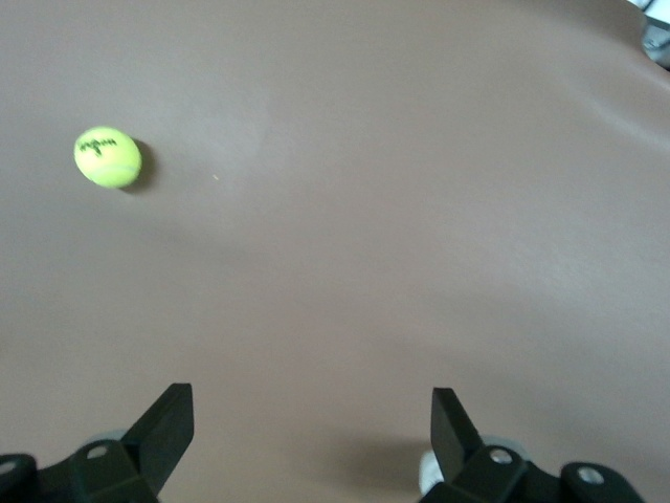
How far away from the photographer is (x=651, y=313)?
19.45 inches

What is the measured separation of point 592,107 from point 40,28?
0.68 meters

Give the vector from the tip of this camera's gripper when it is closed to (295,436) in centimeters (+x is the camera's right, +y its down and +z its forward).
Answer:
(-4.6, 17.7, 37.2)

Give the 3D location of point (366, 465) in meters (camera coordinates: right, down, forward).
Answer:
(0.038, 0.277, 0.534)

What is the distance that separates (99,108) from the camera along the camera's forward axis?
0.51m

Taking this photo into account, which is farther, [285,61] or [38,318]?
[38,318]

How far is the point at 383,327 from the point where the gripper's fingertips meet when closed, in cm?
35.9

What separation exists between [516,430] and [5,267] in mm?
707

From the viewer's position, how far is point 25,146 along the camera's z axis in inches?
20.55

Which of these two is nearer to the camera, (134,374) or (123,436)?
(123,436)

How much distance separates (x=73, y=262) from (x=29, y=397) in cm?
20.3

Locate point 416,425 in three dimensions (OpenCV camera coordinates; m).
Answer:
(0.101, 0.221, 0.525)

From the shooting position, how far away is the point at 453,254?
50.2cm

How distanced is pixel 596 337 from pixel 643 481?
0.20 meters

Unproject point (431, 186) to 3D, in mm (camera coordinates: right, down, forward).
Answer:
(114, -85, 496)

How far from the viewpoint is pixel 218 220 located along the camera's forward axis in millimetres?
515

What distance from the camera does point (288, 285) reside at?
0.52 meters

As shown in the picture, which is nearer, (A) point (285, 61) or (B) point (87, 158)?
(B) point (87, 158)

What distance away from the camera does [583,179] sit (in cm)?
48.4

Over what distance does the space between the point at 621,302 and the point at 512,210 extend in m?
0.18

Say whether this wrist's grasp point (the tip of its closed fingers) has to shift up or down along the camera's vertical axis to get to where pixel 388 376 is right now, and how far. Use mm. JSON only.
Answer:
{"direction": "down", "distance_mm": 93}

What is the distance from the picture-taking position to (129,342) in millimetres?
538

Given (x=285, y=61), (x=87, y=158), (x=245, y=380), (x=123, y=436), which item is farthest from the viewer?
(x=245, y=380)

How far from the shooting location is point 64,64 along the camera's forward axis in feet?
1.67

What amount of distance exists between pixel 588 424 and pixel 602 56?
449mm

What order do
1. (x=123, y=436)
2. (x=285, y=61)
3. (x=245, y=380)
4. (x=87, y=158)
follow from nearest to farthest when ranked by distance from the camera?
(x=123, y=436), (x=87, y=158), (x=285, y=61), (x=245, y=380)

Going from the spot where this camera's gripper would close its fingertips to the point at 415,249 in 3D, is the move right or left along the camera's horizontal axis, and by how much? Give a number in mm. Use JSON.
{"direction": "right", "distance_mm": 105}
